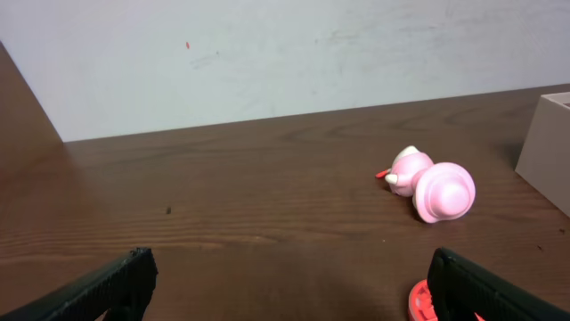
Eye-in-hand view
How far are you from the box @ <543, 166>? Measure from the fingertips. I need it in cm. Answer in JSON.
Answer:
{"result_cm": 36.8}
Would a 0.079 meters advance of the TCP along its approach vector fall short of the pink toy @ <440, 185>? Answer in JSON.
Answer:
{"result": true}
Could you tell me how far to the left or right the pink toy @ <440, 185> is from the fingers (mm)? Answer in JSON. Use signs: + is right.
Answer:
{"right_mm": 157}
